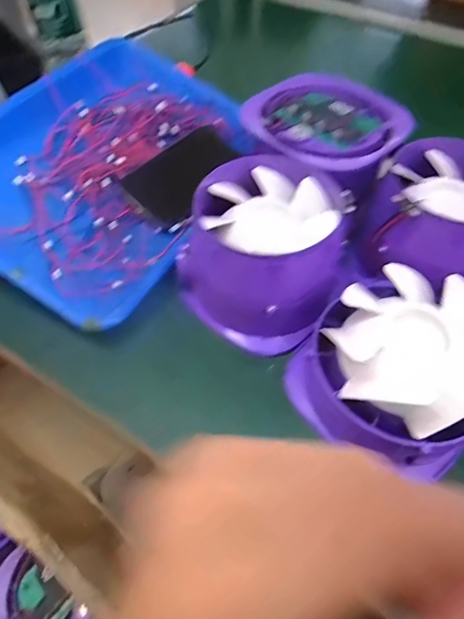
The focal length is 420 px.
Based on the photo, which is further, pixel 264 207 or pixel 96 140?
pixel 96 140

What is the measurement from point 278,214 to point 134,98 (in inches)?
10.38

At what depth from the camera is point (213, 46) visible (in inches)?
37.87

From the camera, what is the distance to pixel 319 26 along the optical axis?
85.2 centimetres

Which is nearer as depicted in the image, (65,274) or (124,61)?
(65,274)

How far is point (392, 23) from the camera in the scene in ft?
2.487

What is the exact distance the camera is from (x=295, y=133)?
0.374 meters

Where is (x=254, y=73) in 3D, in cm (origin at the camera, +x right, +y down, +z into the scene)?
(5.3, -56.5, 101.2)

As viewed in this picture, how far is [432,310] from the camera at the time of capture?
29.3 cm

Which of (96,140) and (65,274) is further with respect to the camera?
(96,140)

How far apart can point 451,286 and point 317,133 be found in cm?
18.1

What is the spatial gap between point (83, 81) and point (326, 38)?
60.6 centimetres

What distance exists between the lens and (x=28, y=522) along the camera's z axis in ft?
1.063

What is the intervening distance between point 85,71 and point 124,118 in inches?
2.67

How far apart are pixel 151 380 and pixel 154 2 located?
5.701 ft

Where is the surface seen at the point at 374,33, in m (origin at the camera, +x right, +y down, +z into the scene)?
(0.265, -0.515, 0.790)

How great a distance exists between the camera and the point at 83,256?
1.289 feet

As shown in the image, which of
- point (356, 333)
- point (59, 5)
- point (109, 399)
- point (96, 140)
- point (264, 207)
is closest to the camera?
point (356, 333)

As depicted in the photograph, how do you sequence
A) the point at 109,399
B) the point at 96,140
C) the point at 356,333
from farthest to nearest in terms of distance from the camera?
the point at 96,140 → the point at 109,399 → the point at 356,333

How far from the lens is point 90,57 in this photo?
48.3 cm

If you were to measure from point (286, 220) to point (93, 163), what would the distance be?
0.228m

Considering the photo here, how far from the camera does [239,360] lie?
0.377 metres

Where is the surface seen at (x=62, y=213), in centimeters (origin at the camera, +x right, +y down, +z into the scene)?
(-16.2, -9.2, 40.6)
